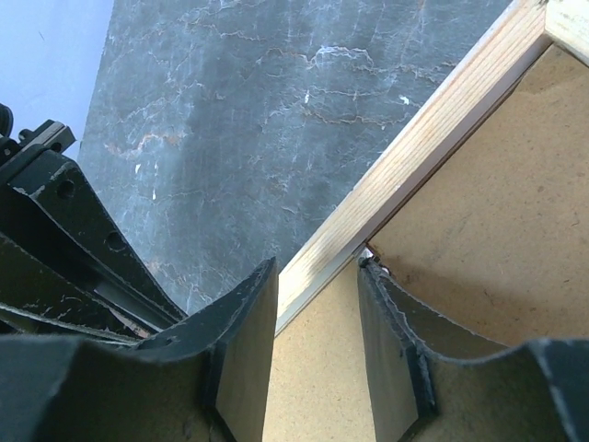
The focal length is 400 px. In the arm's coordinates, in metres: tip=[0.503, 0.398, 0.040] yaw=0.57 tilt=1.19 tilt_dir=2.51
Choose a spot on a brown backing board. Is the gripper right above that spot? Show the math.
Brown backing board: at (547, 241)
Going straight down, the gripper lands at: (335, 267)
Offset right in the picture ≈ 0.074 m
Offset up in the picture ≈ 0.006 m
Picture right, in the arm's axes = (cos(yaw), sin(yaw)) = (cos(0.57), sin(0.57)) = (0.842, 0.540)
Picture up, in the arm's axes = (-sin(yaw), cos(yaw)) = (-0.540, 0.842)
Move = offset right · picture right + offset up · picture up = 0.074 · (0.842, 0.540) + 0.006 · (-0.540, 0.842) = (0.059, 0.045) m
New position = tip + move = (0.503, 0.398) + (0.059, 0.045) = (0.562, 0.443) m
Distance to move = √(0.059² + 0.045²) = 0.074 m
Lined up (within 0.02 m)? 0.074 ≥ 0.02, so no
